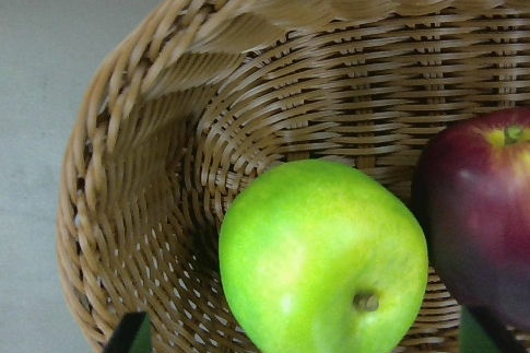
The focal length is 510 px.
1. Required end-effector translation to the lime-green apple at pixel (290, 219)? Roughly is fine. Use a full sentence.
Your fingertips get to the lime-green apple at pixel (290, 219) if you move the hand 0 centimeters left, 2 centimeters up and 3 centimeters forward.
2. gripper to the red apple at pixel (514, 181): go left or go right? Use a full sentence.
To line up with the red apple at pixel (514, 181), the gripper must shift right.
3. Up or down in the image to point at the red apple at pixel (514, 181)? Use a full sentence.
Seen from the hand camera, aiming at the red apple at pixel (514, 181) calls for a shift up.
4. What distance is the red apple at pixel (514, 181) from the camera at? Roughly is fine. Use a full sentence.
Along the camera's viewing axis, the red apple at pixel (514, 181) is 19 centimeters out.
